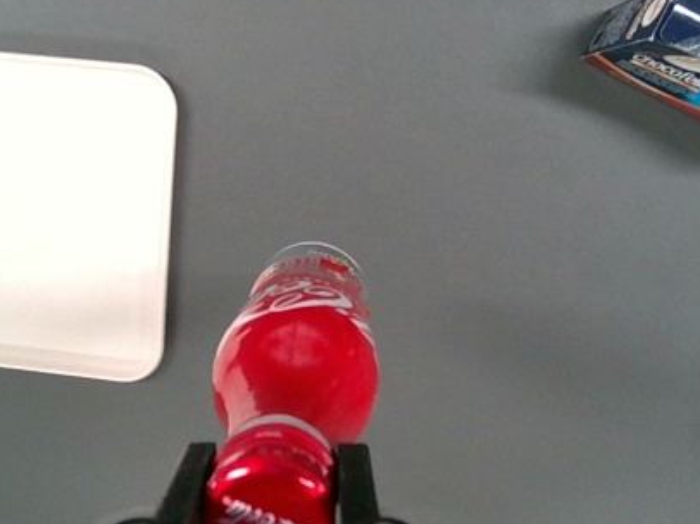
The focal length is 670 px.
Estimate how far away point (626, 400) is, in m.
0.567
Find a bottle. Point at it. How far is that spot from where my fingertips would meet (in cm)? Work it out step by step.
Where the fingertips would meet: pixel (268, 480), depth ≈ 15.5 cm
Bottle: pixel (295, 364), depth ≈ 18.5 cm
Forward = object depth - fingertip depth = 18.5 - 15.5 = 3.0 cm
Right of the fingertips ≈ 0.6 cm
Down from the fingertips ≈ -2.2 cm
Straight-line distance = √(forward² + right² + down²) = √(3.0² + 0.6² + (-2.2)²) = 3.8 cm
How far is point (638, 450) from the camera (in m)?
0.574
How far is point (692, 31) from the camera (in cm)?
39.5
